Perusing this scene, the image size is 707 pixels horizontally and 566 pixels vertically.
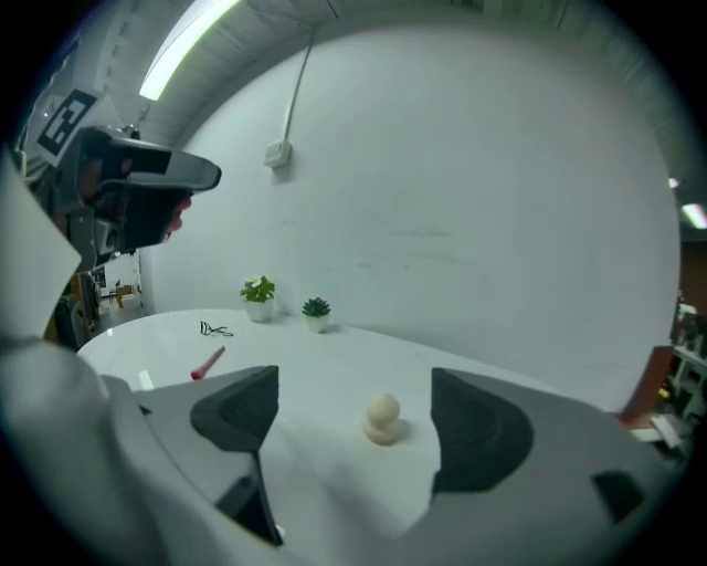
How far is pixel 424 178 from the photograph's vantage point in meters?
0.36

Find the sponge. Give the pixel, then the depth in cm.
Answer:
[383, 420], 14.0 cm

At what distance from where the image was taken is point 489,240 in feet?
1.08

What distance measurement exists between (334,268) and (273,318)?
0.27 metres

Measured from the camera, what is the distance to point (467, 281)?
35.8 centimetres

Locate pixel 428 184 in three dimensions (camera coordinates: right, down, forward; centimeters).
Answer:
(18.4, -25.4, 35.9)

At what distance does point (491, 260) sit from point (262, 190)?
0.77m

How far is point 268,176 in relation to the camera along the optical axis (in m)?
0.53

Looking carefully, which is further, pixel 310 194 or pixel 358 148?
pixel 310 194

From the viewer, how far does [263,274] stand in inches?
22.87

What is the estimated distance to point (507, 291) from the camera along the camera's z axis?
0.33 metres

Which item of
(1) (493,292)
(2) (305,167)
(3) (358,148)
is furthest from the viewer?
(2) (305,167)

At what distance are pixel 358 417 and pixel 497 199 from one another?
52.7 cm

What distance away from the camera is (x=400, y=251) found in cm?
40.6

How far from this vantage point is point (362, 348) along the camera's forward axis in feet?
1.19

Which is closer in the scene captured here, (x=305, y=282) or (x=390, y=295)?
(x=390, y=295)

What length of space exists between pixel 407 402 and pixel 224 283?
2.872 ft

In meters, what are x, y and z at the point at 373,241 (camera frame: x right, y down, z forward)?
(0.051, -0.115, 0.426)
